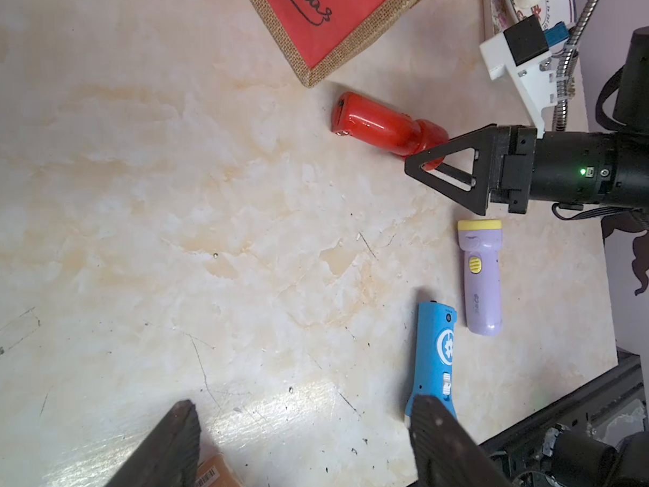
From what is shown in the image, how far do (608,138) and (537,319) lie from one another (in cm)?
29.3

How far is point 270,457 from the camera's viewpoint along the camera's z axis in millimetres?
300

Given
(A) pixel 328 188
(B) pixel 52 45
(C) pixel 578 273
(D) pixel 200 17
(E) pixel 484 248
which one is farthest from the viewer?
(C) pixel 578 273

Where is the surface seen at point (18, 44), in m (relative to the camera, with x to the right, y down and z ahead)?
(-0.197, -0.119, 0.210)

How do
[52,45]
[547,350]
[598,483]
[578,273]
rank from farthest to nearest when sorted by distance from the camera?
[578,273], [547,350], [598,483], [52,45]

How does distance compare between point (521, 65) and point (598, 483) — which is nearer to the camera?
point (521, 65)

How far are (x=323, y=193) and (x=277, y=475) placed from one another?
0.227m

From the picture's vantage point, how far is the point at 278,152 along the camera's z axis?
0.312 metres

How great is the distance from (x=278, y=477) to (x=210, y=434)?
0.236ft

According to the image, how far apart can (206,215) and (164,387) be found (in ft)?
0.395

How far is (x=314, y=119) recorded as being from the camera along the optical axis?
334mm

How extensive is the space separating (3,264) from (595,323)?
760 mm

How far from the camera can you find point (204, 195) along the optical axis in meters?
0.275

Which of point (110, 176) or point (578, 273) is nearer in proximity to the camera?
point (110, 176)

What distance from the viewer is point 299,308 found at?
0.319 meters

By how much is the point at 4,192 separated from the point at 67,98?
0.069 meters

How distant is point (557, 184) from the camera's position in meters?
0.309

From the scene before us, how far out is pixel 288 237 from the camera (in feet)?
1.033

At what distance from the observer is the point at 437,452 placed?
8.8 centimetres

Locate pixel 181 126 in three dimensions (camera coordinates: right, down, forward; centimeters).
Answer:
(-11.1, -8.5, 26.6)

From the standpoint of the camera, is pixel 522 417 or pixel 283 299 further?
pixel 522 417

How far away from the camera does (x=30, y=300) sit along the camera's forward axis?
0.700 ft

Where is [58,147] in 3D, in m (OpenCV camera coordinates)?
(-0.176, -0.060, 0.222)
